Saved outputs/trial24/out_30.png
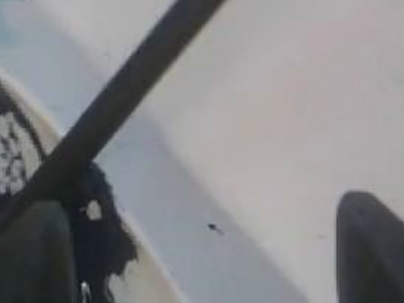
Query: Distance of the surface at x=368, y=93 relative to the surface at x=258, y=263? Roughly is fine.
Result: I get 6 centimetres.
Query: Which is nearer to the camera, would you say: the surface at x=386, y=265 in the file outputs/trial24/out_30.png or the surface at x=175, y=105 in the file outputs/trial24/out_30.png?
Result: The surface at x=386, y=265 in the file outputs/trial24/out_30.png is nearer.
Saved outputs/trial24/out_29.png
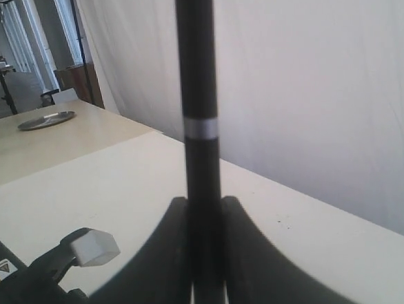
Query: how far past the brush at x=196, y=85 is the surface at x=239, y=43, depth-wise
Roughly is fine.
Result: About 60 centimetres.
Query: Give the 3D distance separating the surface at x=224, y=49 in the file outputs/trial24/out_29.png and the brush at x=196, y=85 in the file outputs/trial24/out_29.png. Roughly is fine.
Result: They're about 69 centimetres apart.
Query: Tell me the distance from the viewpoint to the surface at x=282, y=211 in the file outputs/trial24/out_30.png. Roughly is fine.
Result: Looks like 21 centimetres.
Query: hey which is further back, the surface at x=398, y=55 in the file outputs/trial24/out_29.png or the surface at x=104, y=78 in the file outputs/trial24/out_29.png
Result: the surface at x=104, y=78 in the file outputs/trial24/out_29.png
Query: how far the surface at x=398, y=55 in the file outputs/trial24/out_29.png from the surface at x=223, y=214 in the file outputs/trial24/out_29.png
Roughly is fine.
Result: Just about 41 centimetres.
